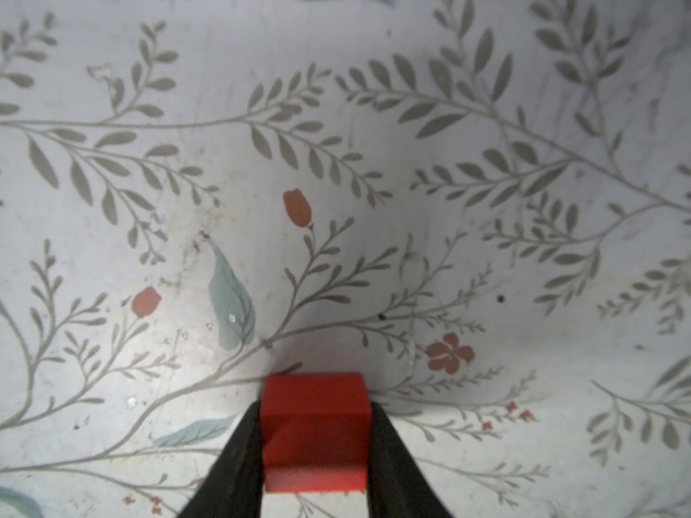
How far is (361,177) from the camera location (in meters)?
0.076

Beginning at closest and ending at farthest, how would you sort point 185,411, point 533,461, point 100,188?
point 100,188 < point 185,411 < point 533,461

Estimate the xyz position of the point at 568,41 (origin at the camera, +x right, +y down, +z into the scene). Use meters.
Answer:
(0.052, -0.048, 0.073)

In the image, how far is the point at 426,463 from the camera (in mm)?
111

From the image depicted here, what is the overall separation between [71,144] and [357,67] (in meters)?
0.071

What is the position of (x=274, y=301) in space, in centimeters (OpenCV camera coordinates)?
(-2.1, 1.2, 8.3)

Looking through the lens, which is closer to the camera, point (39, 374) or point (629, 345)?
point (39, 374)

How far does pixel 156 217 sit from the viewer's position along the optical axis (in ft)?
0.235

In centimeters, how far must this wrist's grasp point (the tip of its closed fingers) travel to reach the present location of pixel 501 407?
6.5

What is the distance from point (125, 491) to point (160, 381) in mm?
49

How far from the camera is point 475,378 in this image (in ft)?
0.332

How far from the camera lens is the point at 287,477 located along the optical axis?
0.085m

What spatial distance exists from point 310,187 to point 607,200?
0.082 metres

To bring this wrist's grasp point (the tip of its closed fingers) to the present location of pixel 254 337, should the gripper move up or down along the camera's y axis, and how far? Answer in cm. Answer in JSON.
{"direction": "up", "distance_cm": 2.6}

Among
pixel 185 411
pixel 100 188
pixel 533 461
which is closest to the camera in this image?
pixel 100 188

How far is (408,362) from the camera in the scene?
96mm

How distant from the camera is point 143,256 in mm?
74

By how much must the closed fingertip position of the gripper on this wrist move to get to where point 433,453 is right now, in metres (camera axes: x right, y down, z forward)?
(0.042, 0.017, 0.015)

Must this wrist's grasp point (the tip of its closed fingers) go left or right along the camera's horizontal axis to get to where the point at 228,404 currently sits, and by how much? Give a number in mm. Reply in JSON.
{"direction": "left", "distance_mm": 27}

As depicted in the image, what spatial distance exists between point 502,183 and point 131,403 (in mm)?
127

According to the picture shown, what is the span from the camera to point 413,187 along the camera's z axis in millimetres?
79

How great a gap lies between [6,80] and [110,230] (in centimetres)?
3.7

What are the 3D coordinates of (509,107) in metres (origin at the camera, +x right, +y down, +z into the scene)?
(0.040, -0.035, 0.076)

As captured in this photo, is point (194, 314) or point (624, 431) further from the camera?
point (624, 431)

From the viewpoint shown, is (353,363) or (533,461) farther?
(533,461)

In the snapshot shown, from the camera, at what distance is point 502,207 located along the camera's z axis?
0.274 ft

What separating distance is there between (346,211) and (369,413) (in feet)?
0.175
